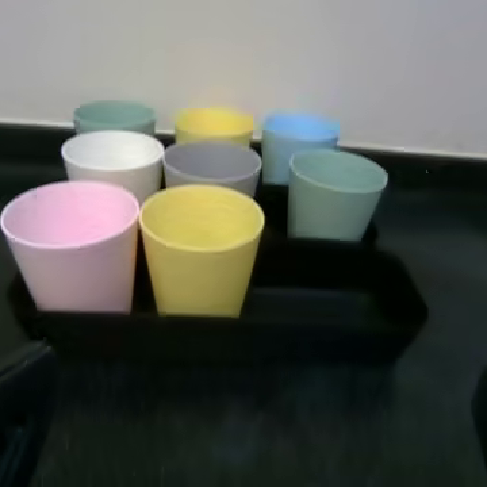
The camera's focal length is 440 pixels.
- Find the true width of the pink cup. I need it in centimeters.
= 6.5
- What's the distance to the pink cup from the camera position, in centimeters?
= 22.4
